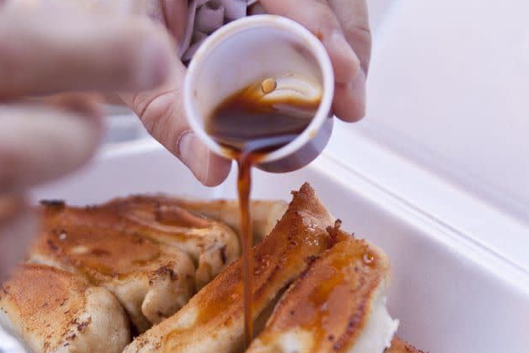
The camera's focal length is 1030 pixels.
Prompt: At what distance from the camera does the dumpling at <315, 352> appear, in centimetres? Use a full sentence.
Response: Looking through the camera, the dumpling at <315, 352> is about 32.1 cm away.

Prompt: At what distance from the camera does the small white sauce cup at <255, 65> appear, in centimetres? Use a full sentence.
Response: Looking through the camera, the small white sauce cup at <255, 65> is about 35.4 cm away.

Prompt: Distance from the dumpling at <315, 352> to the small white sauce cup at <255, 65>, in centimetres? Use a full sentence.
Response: Between the small white sauce cup at <255, 65> and the dumpling at <315, 352>, the distance is 10.3 cm.

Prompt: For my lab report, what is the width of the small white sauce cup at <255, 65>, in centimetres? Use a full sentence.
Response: A grasp on the small white sauce cup at <255, 65> requires a jaw opening of about 5.1 cm.

